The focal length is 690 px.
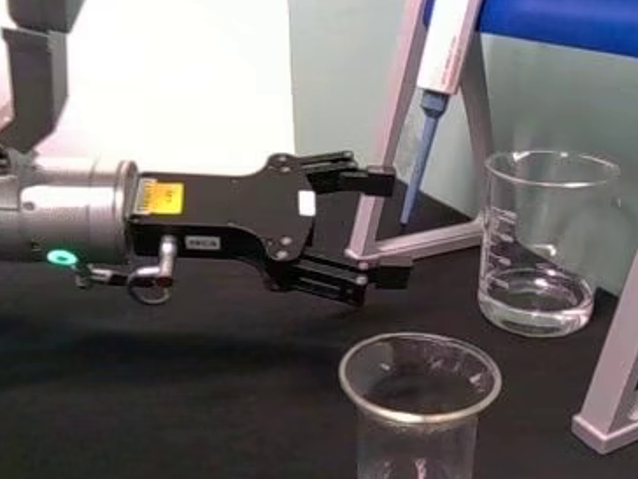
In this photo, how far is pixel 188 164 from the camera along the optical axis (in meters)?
1.135

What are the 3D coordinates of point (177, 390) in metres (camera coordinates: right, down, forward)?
(-0.090, 0.097, 0.443)

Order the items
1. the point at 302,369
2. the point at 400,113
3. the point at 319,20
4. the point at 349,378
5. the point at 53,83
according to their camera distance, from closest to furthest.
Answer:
1. the point at 349,378
2. the point at 53,83
3. the point at 302,369
4. the point at 400,113
5. the point at 319,20

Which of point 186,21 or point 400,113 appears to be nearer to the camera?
point 400,113

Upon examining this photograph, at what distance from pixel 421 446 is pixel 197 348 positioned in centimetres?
33.5

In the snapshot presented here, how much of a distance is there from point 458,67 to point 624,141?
0.495 ft

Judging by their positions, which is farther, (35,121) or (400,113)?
(400,113)

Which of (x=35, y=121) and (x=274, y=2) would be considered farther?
(x=274, y=2)

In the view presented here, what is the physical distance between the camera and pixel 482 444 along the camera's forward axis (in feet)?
1.268

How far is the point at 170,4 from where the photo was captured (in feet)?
3.392

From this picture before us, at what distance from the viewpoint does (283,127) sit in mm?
1168

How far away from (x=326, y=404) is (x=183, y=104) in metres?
0.768

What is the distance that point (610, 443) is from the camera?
36.9cm

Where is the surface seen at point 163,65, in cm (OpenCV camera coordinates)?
(-22.9, -25.6, 106.4)

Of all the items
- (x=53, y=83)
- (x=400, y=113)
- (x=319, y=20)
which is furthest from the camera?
(x=319, y=20)

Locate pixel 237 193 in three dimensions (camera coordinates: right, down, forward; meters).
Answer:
(-0.044, -0.024, 0.386)

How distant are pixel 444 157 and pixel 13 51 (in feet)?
1.742

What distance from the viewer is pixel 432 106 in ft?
1.644

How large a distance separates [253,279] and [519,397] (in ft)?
0.841

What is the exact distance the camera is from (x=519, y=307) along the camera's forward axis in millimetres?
493

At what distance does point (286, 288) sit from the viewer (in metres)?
0.368

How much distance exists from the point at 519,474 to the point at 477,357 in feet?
0.647

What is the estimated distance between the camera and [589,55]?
55.3cm
